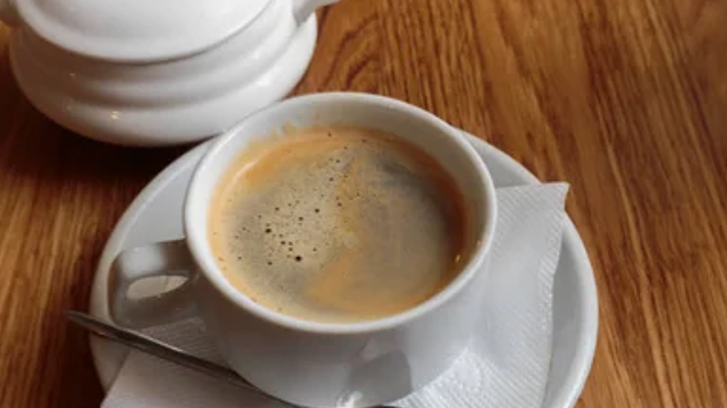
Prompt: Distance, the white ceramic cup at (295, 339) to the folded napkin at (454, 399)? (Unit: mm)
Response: 63

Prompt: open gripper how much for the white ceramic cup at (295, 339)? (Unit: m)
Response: 0.090

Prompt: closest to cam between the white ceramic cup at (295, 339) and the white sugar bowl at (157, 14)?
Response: white ceramic cup

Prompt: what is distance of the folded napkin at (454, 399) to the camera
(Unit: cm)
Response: 46.7

